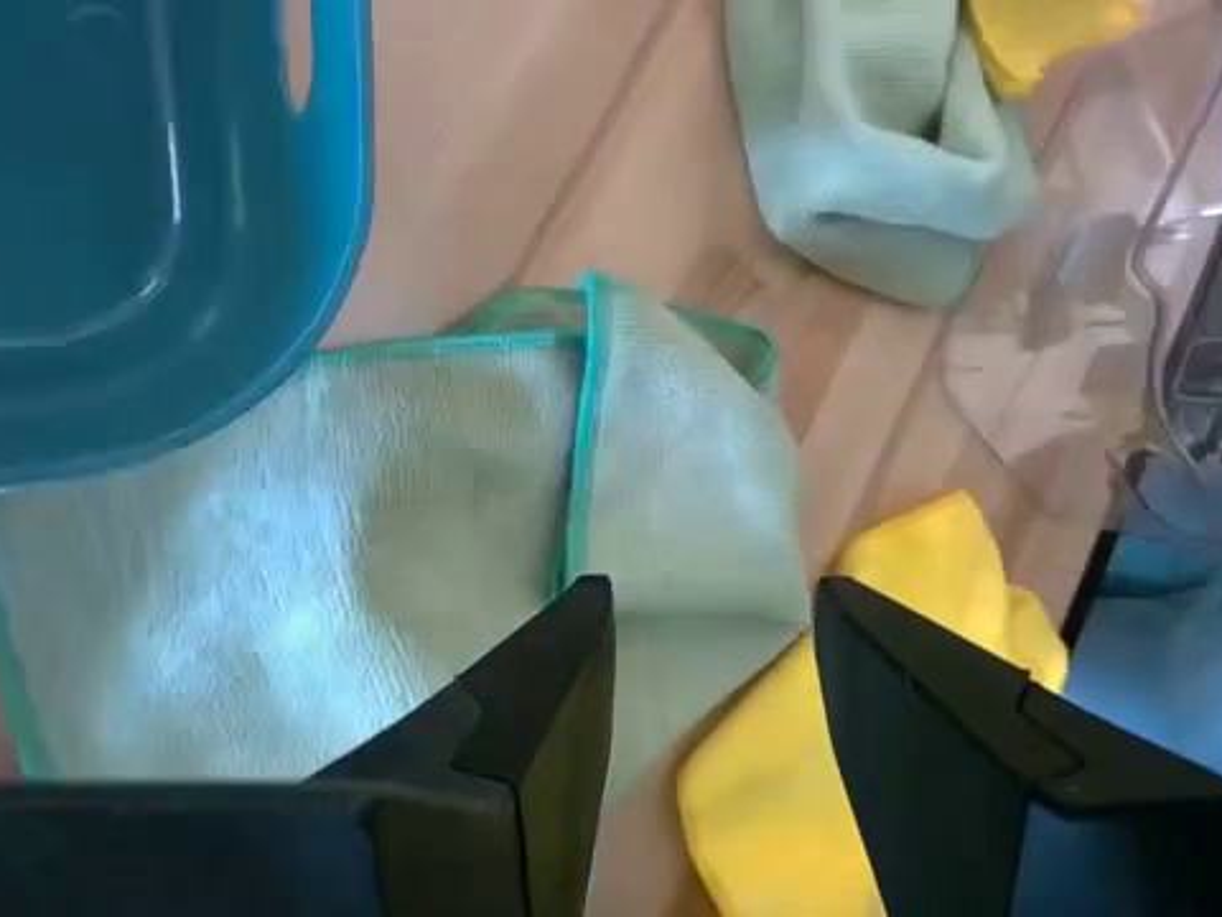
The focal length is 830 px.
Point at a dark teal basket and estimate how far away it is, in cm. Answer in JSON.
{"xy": [95, 205], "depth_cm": 21.6}
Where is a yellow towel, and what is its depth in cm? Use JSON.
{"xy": [775, 844], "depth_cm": 34.7}
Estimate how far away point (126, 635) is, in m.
0.22
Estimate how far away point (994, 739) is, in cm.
6.4
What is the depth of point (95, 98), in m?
0.21
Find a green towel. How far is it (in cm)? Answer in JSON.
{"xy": [238, 597], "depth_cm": 22.2}
